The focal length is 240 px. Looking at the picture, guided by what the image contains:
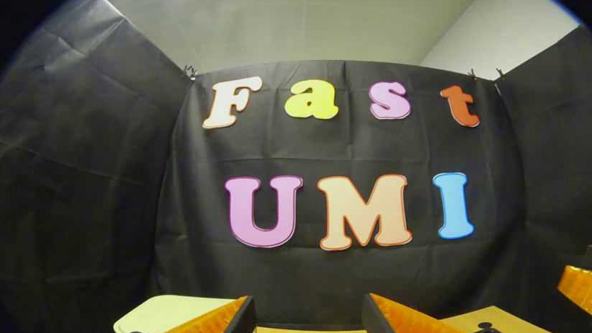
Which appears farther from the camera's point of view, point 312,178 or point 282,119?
point 282,119

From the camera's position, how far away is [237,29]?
5.640ft

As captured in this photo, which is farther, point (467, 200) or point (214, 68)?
point (214, 68)

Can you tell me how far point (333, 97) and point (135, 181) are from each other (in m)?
0.897

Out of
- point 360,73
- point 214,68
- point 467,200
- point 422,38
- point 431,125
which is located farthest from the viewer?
point 214,68

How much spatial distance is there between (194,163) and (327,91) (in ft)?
2.199

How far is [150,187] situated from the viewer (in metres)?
0.817

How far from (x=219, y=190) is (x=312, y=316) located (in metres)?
0.651

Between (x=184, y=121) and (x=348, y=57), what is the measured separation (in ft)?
5.714

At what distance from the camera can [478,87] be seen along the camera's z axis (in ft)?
2.707

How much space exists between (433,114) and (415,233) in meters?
0.577

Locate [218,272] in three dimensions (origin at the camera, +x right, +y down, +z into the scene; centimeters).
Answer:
(-31.0, 45.6, 75.9)

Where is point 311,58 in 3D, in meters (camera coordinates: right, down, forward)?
(0.135, -1.248, 2.059)

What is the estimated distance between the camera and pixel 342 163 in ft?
2.707

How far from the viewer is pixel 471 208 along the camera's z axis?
2.193ft

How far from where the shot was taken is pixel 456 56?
121.1 centimetres

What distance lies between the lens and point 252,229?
0.783 metres

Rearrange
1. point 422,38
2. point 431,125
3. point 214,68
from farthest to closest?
point 214,68, point 422,38, point 431,125

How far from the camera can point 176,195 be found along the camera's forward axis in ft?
2.870

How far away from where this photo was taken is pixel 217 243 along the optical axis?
0.791 m

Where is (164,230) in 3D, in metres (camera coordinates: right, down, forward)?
(-0.572, 0.289, 0.828)

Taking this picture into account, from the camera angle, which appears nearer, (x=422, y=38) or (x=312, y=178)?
(x=312, y=178)

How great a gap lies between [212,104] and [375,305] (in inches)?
42.93
